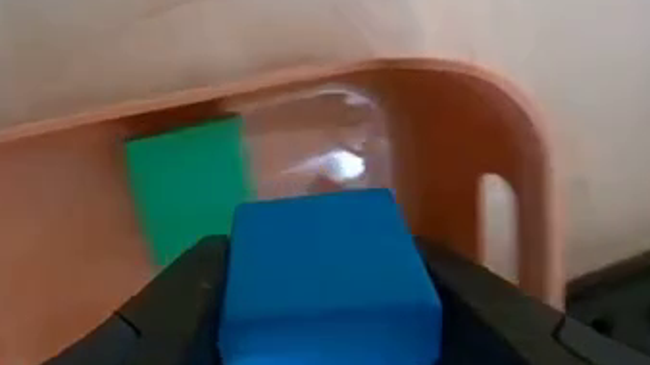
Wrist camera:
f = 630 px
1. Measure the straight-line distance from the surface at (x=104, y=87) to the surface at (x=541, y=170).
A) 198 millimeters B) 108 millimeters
B)
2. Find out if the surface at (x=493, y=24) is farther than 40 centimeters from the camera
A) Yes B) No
B)
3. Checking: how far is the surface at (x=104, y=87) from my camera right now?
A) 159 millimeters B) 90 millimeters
A)
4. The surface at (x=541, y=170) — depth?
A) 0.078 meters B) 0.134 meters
B)
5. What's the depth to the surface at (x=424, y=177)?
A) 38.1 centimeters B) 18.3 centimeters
B)
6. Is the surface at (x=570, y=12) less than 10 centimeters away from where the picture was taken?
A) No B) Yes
A)
